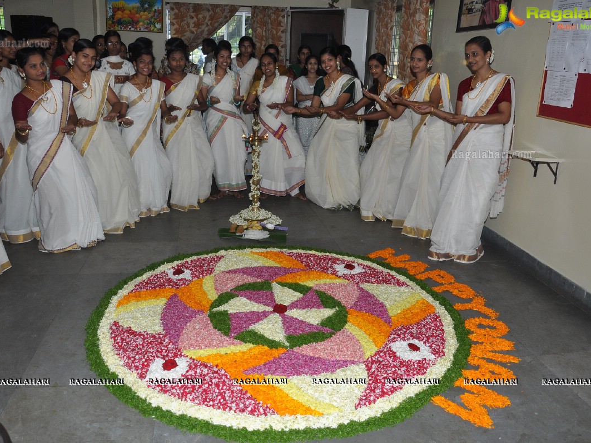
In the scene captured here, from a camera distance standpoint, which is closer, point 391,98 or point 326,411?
point 326,411

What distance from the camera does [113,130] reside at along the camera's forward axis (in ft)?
16.6

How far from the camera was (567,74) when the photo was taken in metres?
3.92

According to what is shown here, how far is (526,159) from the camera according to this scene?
413 cm

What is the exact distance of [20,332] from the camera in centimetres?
315

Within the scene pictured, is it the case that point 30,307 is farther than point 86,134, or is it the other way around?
point 86,134

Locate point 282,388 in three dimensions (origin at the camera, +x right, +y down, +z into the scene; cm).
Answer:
(-7, 85, 265)

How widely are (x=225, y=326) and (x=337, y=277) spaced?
114cm

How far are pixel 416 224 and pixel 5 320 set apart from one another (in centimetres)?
360

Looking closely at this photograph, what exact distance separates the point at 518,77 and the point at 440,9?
182cm

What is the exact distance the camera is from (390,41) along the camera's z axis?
7718 mm

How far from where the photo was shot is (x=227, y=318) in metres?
3.31

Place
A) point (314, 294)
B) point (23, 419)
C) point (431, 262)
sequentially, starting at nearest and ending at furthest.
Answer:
point (23, 419)
point (314, 294)
point (431, 262)

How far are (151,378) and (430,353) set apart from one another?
5.19 ft

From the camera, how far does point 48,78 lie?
5373mm

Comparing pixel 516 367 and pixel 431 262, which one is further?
pixel 431 262

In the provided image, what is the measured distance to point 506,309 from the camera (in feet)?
12.1

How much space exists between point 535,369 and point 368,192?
9.75 feet

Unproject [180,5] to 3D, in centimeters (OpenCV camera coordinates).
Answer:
(-207, -390, 931)

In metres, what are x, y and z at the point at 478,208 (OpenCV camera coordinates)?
(1.57, -0.11, 4.44)

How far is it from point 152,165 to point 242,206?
3.69 ft

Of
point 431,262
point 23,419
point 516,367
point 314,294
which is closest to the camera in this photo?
point 23,419

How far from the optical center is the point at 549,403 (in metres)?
2.66
